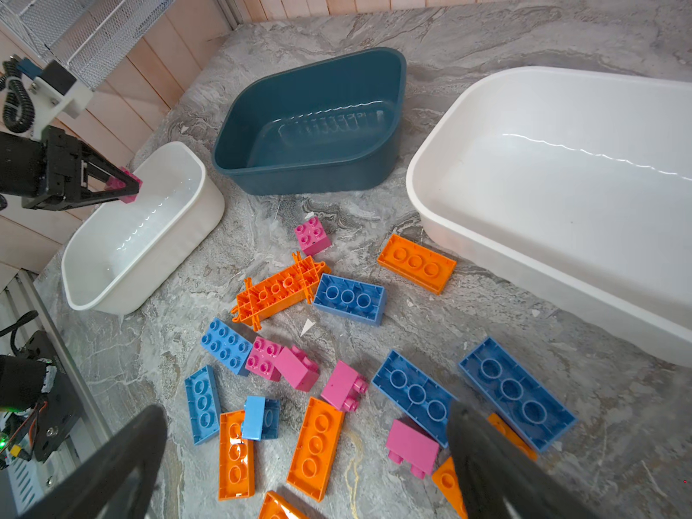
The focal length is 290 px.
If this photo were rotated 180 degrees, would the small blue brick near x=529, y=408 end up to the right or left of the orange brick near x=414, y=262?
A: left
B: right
A
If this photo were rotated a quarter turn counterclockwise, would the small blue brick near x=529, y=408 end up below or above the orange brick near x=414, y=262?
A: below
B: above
B
